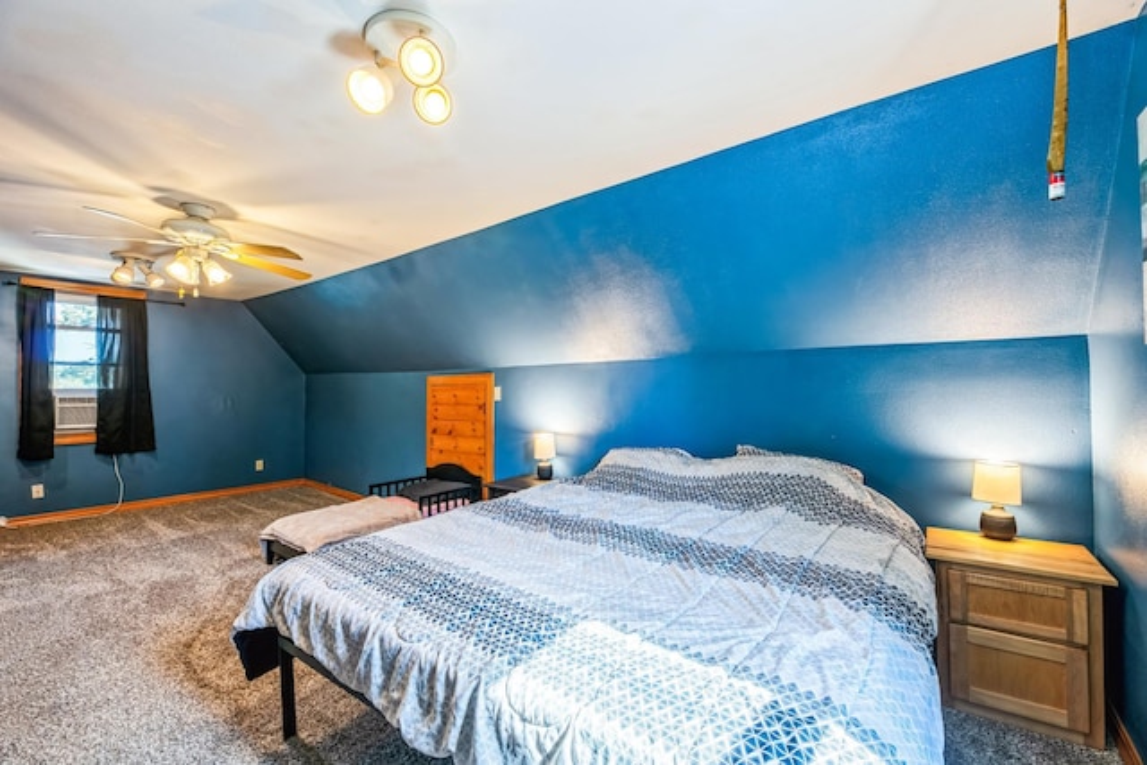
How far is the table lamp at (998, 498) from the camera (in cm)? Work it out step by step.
Edges: (998, 461), (994, 539)
Actual span ≈ 34.3 cm
Span in pixels = √((998 − 994)² + (539 − 461)²) = 78 px
Focal length ≈ 490 px
Distance = focal length × actual span / span in pixels = 490 × 34.3 / 78 = 215.5 cm
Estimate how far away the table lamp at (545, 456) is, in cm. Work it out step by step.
Edges: (544, 431), (544, 481)
Actual span ≈ 37.9 cm
Span in pixels = 481 − 431 = 50 px
Distance = focal length × actual span / span in pixels = 490 × 37.9 / 50 = 371.4 cm
